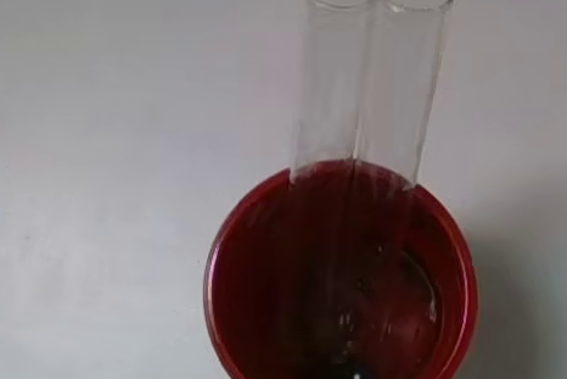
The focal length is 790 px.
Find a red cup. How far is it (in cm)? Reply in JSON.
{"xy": [252, 266], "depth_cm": 27.4}
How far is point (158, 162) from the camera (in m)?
0.37
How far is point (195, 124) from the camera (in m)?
0.37
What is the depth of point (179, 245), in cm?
35.2
